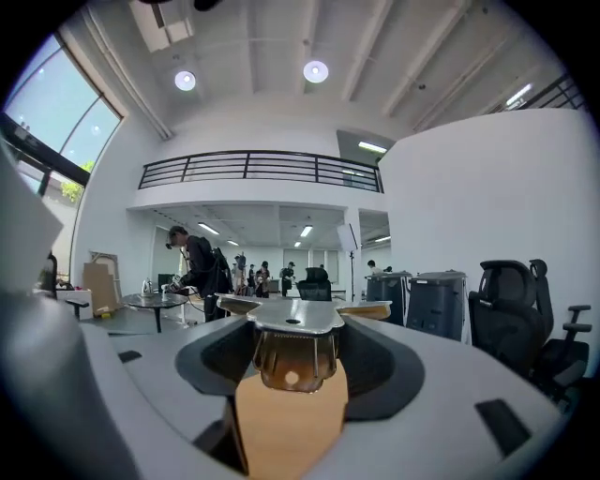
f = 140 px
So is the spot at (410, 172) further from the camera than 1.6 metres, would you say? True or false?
True
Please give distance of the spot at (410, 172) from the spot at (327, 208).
Estimated: 1.92 metres.
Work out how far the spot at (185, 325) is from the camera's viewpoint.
Looks like 2.08 metres.
